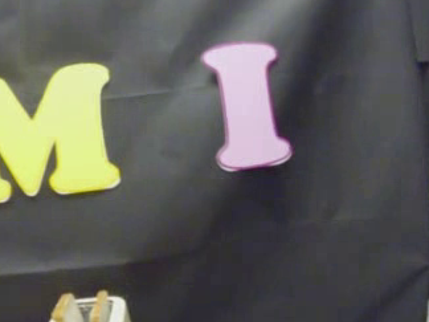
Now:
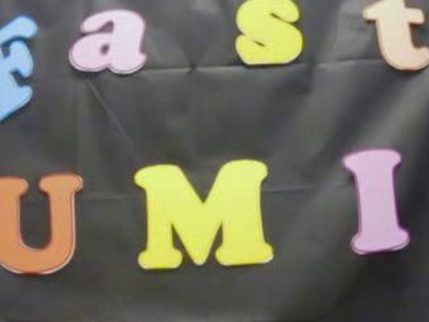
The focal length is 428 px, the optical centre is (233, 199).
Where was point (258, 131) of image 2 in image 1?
[99, 31]
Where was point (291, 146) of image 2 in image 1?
[140, 44]
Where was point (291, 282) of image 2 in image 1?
[146, 211]
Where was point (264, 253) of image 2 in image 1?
[108, 176]
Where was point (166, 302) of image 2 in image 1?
[1, 247]
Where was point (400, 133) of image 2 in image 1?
[277, 27]
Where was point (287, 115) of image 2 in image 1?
[135, 10]
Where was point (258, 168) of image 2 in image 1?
[98, 73]
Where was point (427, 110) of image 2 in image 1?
[311, 3]
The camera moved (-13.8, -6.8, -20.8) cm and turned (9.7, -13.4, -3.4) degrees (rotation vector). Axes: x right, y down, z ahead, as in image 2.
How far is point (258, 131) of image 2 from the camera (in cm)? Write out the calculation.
Match in image 1: (99, 31)
Lens distortion: too large to triangulate
Estimated depth ~ 115.5 cm
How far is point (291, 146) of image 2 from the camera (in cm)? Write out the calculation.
Match in image 1: (140, 44)
Lens distortion: too large to triangulate
Estimated depth ~ 115.2 cm
